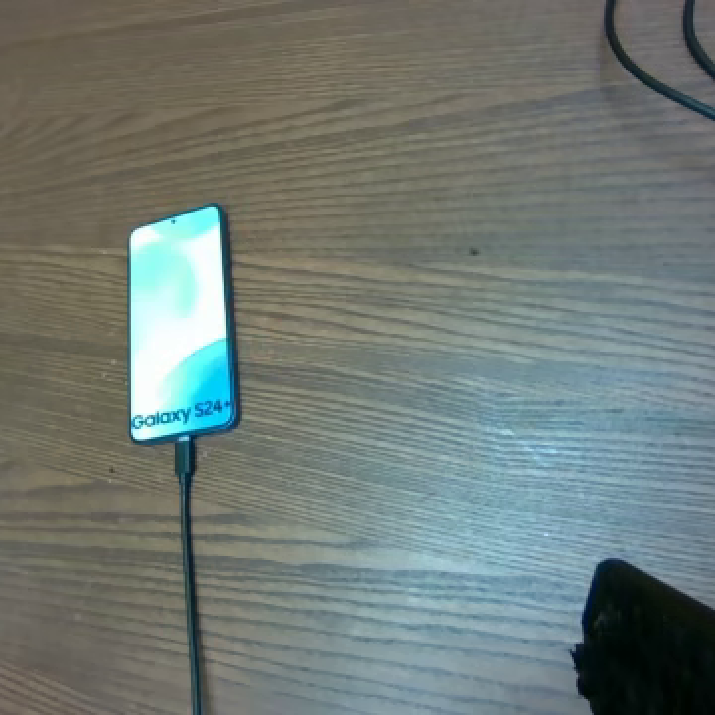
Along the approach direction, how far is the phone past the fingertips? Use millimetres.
299 mm
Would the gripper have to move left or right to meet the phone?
left
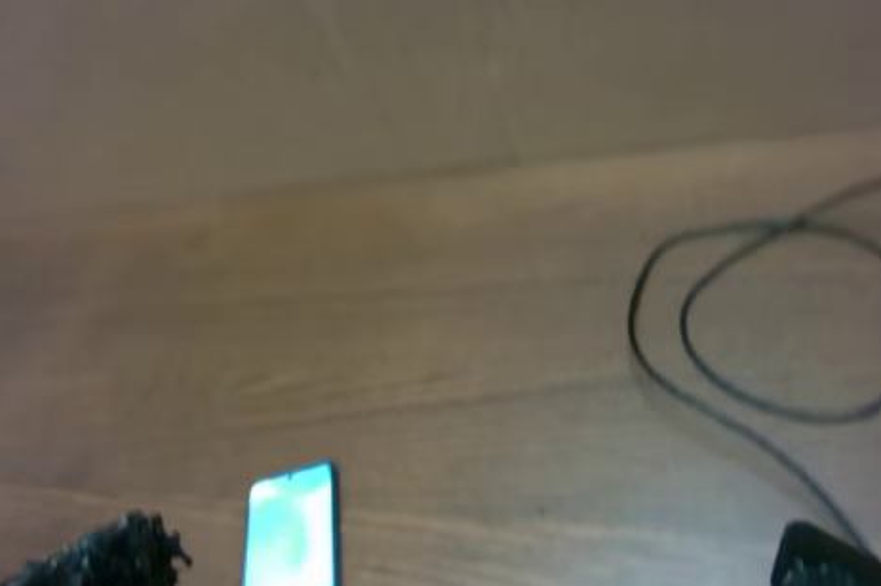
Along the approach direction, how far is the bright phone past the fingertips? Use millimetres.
258 mm
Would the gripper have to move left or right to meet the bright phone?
left
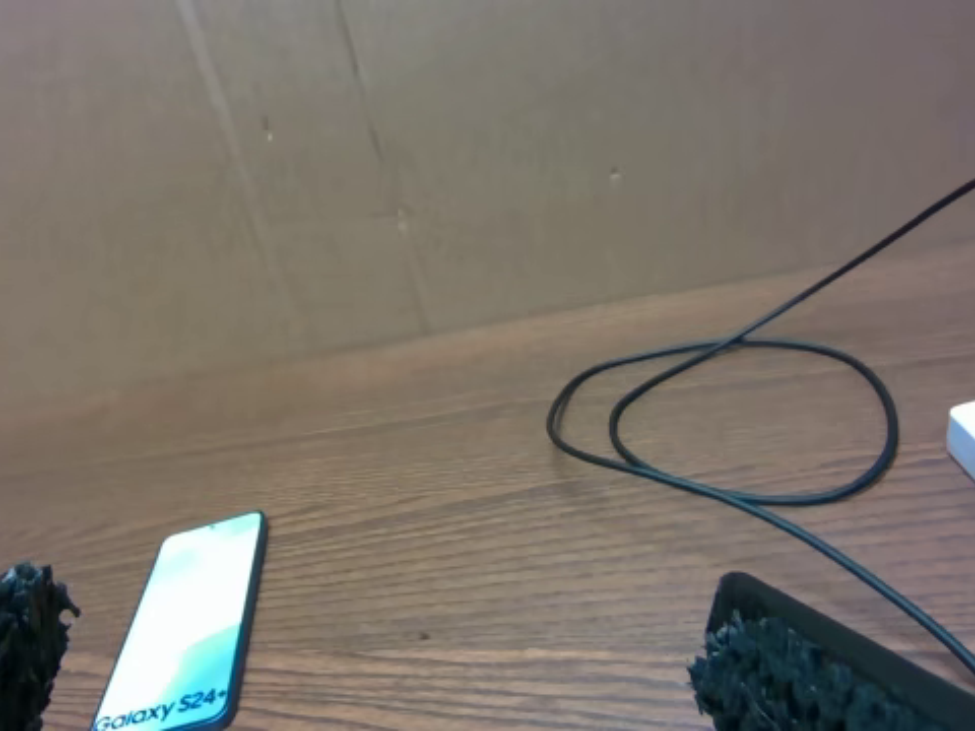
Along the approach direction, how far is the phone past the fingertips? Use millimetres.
173 mm
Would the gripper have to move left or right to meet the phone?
left
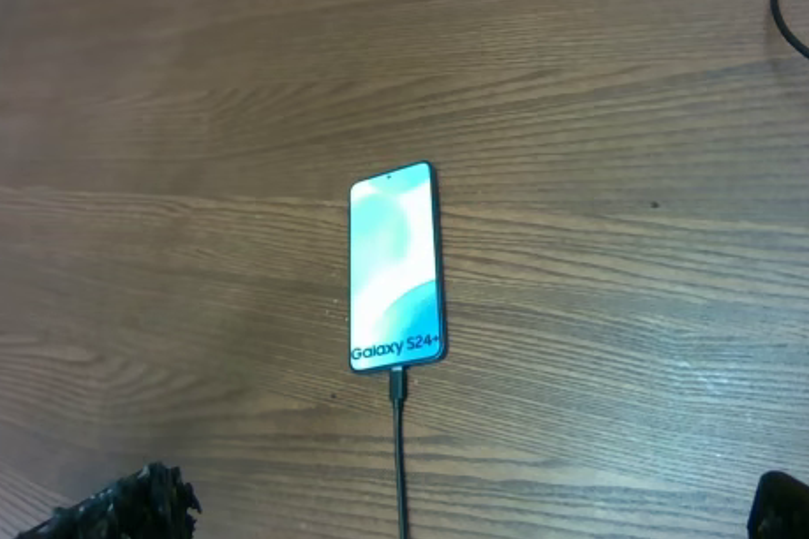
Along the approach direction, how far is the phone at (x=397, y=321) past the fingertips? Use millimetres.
291 mm
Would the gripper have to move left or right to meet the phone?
left
